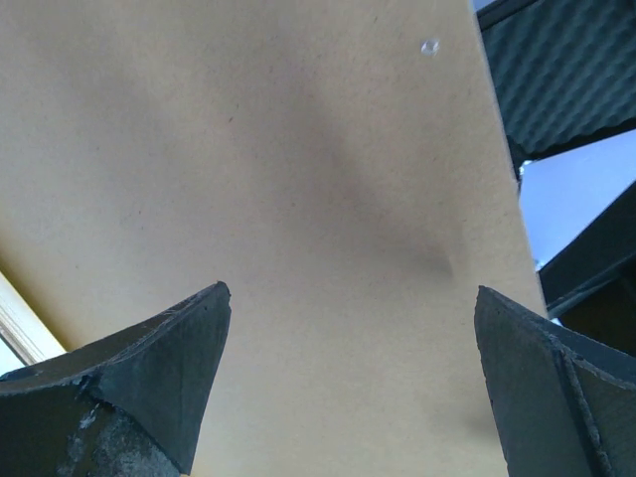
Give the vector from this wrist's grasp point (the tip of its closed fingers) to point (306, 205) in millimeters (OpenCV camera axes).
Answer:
(-15, -32, 28)

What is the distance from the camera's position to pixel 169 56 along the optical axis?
6.83 inches

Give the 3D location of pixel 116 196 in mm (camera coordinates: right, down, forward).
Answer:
(-98, -21, 219)

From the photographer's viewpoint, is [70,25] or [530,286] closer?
[530,286]

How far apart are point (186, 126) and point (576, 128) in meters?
0.563

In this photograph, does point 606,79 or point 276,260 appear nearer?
point 276,260

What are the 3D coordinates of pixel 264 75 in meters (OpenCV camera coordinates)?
(-0.019, -0.060, 0.160)

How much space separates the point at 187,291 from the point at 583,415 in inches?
7.57

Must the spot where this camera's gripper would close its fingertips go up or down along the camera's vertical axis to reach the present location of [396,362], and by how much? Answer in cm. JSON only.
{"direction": "down", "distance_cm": 3.7}

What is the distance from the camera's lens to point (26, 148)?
0.751 ft

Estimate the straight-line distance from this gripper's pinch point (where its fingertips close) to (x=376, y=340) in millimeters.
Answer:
53

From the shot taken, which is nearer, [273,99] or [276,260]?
[273,99]

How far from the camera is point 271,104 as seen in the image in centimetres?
16.4

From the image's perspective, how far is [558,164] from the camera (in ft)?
2.125

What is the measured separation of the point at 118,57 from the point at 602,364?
0.199 meters

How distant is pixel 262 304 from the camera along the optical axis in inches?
8.25

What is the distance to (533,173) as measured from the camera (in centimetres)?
68.7

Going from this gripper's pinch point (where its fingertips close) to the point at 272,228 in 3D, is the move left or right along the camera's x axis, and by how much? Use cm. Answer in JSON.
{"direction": "left", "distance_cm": 3.0}

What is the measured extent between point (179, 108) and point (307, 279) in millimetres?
90

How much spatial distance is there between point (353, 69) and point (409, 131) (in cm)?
2.8

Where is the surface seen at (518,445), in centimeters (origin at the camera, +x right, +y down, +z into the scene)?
(5.1, 5.3, 10.4)

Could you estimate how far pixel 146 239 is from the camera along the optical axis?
224mm

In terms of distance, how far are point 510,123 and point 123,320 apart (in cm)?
52.8

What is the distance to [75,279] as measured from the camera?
10.34 inches

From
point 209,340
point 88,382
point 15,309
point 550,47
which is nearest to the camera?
point 88,382

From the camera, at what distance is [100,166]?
21.5 centimetres

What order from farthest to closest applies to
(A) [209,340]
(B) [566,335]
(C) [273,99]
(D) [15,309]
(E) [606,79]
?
(E) [606,79] > (D) [15,309] > (C) [273,99] > (A) [209,340] > (B) [566,335]
